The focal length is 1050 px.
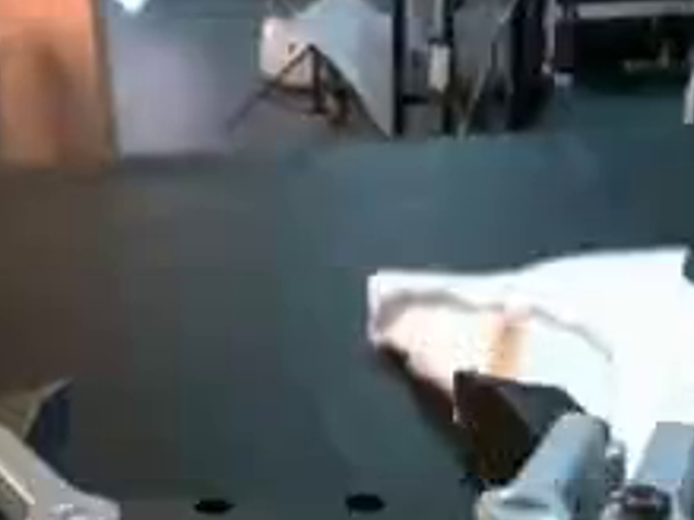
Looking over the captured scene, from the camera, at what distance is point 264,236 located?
598mm

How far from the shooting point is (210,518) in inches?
14.28

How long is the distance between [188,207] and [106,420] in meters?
0.240

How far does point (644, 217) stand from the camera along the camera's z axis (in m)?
0.619

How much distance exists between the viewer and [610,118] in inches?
145.64

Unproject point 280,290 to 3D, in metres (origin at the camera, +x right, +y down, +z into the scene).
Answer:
(-0.035, 0.014, 0.531)

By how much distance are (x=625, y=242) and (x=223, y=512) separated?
305mm

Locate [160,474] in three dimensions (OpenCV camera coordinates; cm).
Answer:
(-6.9, 7.7, 38.6)

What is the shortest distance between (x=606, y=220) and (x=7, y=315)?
33.5cm

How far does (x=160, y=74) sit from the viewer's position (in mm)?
4464

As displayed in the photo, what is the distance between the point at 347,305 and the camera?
1.693 feet

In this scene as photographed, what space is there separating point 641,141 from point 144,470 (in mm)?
481

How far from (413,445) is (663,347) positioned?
0.359 ft

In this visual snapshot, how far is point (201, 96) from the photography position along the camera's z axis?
4108mm

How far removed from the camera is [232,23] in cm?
544.5

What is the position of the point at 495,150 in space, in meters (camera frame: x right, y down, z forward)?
(0.100, -0.077, 0.732)

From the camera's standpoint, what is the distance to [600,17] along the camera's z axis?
13.974 ft
